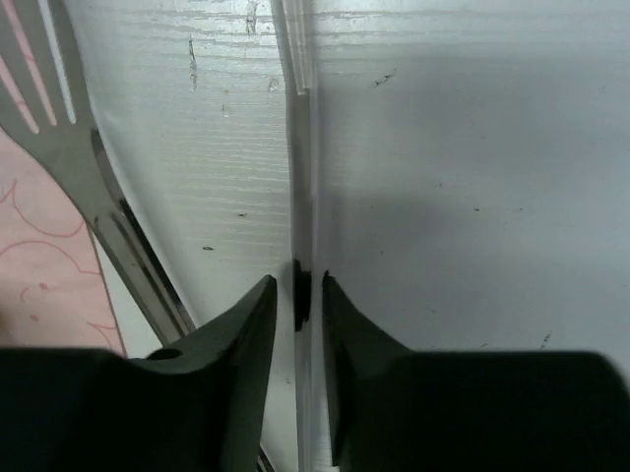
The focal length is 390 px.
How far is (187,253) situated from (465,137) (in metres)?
0.114

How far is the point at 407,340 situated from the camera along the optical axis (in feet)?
0.538

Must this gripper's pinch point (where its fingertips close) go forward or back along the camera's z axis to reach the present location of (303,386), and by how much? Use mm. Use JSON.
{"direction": "forward", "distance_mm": 33}

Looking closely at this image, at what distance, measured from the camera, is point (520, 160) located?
128mm

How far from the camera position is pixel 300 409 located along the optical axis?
189 millimetres

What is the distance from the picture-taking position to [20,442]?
0.096 feet

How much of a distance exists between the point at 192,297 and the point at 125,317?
0.123 feet

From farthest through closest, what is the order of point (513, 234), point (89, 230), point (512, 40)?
point (89, 230) > point (513, 234) > point (512, 40)

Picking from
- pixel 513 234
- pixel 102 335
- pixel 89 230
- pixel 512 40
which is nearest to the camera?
pixel 512 40

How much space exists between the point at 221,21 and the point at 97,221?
94mm

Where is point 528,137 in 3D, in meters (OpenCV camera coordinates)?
(0.069, -0.034, 0.125)

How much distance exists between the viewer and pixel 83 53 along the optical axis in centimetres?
13.1

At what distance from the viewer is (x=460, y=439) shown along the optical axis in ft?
0.096

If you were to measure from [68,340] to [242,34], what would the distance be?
16.6 cm

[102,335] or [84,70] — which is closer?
[84,70]

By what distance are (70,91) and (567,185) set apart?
0.581 ft

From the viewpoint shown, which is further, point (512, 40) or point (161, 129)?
point (161, 129)

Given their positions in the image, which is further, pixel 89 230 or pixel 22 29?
pixel 89 230

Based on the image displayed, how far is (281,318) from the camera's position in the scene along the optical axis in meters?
0.167

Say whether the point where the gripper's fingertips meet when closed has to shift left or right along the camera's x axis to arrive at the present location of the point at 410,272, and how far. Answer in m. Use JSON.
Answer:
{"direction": "right", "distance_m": 0.044}

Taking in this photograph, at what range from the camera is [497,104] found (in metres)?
0.122

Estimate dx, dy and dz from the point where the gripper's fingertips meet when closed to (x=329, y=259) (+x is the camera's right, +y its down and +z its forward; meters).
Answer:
(0.012, -0.010, 0.003)

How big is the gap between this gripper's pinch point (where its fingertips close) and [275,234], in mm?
22

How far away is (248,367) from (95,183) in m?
0.105

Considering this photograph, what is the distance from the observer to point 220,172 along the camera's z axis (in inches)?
5.62

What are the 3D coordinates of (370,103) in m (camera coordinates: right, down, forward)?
(0.018, -0.046, 0.127)

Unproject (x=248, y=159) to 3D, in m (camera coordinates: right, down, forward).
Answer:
(-0.024, -0.030, 0.140)
